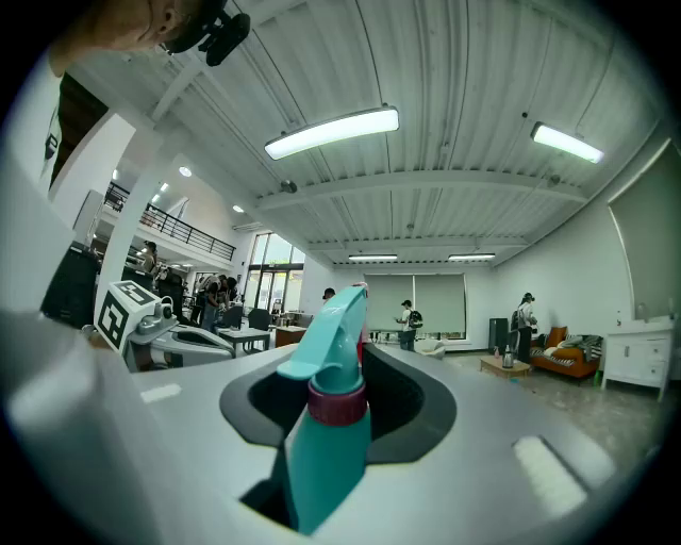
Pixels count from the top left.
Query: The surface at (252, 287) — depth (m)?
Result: around 6.63 metres
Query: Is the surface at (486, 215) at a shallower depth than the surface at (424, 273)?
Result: yes
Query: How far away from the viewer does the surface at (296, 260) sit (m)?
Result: around 6.24 metres
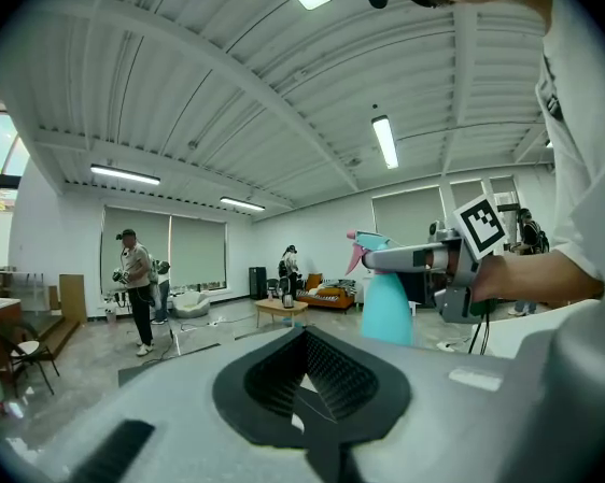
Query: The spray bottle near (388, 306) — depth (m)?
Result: around 0.19 metres
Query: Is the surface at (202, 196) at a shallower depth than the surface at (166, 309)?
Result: no
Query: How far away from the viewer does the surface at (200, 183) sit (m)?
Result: around 3.17 metres
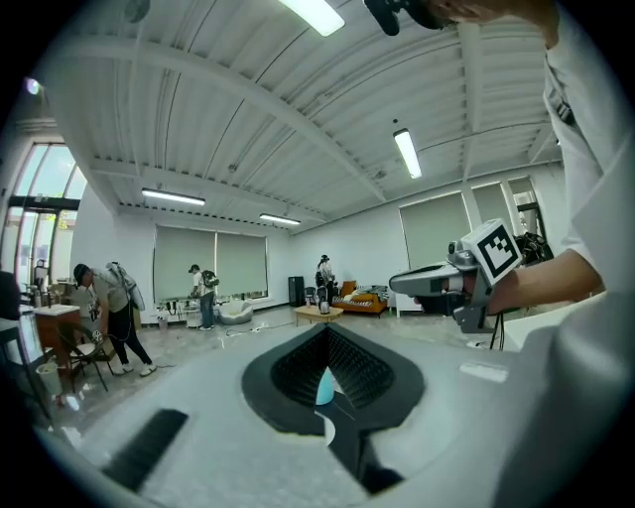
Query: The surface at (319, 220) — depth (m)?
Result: around 4.53 metres
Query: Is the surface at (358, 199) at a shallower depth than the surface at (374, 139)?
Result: no
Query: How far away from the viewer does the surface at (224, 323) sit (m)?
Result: around 3.16 metres
